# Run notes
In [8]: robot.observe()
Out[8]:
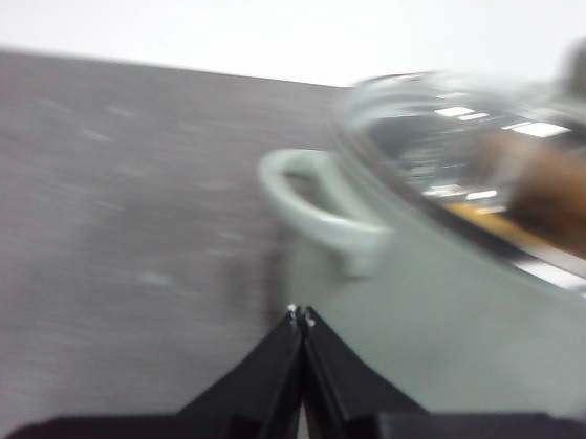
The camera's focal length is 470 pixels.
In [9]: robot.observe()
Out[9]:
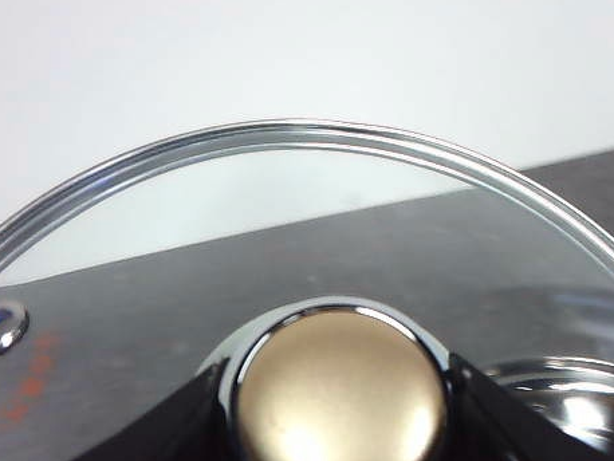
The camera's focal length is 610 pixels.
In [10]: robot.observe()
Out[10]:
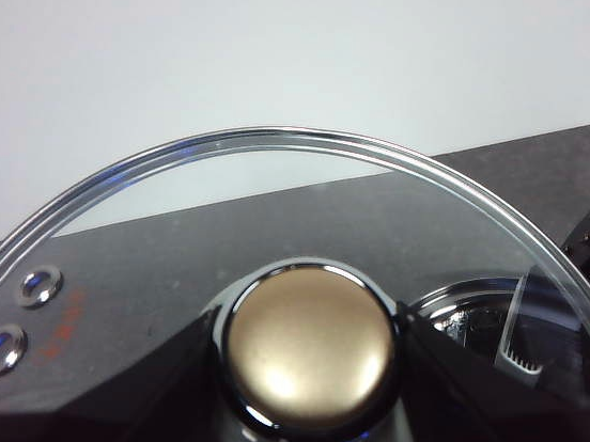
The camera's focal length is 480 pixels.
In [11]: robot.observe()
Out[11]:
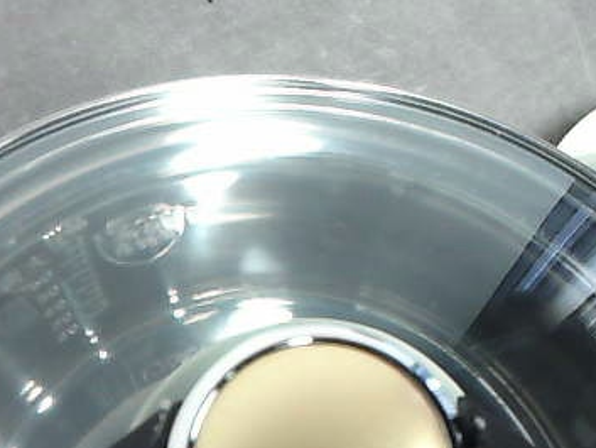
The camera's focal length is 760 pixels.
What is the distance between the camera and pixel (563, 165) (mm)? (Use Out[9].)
It's 842 mm away.
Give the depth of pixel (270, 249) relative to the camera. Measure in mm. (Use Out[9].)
Close to 796 mm.
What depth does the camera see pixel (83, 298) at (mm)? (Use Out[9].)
It's about 787 mm away.
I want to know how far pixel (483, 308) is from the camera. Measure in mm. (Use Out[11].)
204 mm, roughly.
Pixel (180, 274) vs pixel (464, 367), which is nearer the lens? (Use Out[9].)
Closer: pixel (464, 367)
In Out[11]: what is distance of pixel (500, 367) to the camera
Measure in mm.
201 mm or so.
